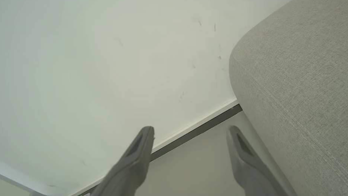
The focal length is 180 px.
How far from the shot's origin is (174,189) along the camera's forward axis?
66.3cm

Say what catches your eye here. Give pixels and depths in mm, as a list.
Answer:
- seat (338, 89): 186 mm

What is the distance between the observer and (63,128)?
2.492ft

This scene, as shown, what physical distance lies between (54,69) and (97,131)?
10.55 inches

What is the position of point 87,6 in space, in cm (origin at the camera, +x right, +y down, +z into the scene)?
(-23.5, -24.8, 56.2)

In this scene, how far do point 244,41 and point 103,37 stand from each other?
413 mm

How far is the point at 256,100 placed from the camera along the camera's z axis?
32.2cm

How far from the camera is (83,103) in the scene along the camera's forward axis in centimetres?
70.7

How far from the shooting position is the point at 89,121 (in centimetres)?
74.8

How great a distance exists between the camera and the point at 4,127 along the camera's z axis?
75.3 cm

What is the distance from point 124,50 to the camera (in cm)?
62.0

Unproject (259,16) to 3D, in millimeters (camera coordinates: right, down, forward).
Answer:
(261, -252, 570)

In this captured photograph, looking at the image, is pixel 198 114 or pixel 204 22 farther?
pixel 198 114

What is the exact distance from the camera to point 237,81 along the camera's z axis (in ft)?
1.387

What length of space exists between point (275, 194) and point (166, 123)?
70.9 cm

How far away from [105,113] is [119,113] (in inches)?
2.19

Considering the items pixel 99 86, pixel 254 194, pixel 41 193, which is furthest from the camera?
pixel 41 193

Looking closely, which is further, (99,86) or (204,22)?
(99,86)
